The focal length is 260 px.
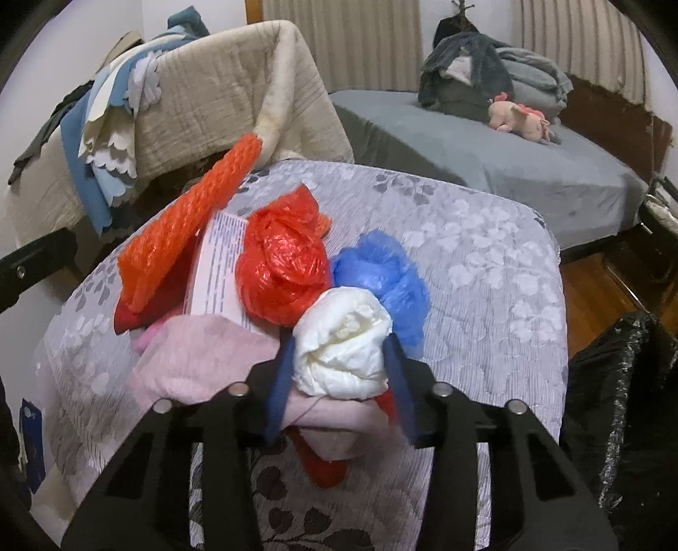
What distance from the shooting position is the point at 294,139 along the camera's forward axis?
50.0cm

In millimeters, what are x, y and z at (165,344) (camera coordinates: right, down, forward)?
(-81, 31, 98)

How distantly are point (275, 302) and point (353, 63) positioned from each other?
8.339ft

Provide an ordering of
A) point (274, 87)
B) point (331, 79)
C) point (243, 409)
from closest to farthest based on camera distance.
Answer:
point (243, 409) → point (274, 87) → point (331, 79)

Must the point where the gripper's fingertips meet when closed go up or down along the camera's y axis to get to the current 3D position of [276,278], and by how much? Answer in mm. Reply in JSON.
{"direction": "up", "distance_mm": 36}

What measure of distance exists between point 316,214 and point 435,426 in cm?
13.2

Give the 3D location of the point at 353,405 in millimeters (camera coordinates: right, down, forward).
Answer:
(6, 60, 112)

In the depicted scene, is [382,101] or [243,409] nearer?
[243,409]

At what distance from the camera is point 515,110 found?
2.365 feet

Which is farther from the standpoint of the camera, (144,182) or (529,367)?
(144,182)

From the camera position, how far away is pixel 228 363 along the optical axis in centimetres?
10.3

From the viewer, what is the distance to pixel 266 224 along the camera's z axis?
0.453 ft

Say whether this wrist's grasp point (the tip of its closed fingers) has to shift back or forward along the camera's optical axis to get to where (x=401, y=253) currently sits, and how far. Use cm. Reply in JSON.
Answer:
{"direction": "forward", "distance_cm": 4.9}

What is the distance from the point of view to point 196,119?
0.388 m

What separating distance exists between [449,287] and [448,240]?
0.214ft

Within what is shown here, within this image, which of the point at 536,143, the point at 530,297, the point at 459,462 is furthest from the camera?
the point at 536,143

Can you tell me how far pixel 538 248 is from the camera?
225 millimetres

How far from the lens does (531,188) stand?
1.741 feet

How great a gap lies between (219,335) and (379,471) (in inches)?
4.40

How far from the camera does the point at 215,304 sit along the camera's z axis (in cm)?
12.7

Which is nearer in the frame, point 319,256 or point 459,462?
point 459,462

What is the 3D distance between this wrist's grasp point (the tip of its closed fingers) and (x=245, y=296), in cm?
5.7

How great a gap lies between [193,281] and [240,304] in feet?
0.100

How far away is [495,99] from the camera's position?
0.799 metres

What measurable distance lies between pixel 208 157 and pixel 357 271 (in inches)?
19.48

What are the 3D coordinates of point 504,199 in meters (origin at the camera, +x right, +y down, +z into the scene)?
(0.226, -0.109, 0.297)

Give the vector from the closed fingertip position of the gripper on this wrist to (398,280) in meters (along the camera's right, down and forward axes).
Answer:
(0.036, -0.035, 0.034)
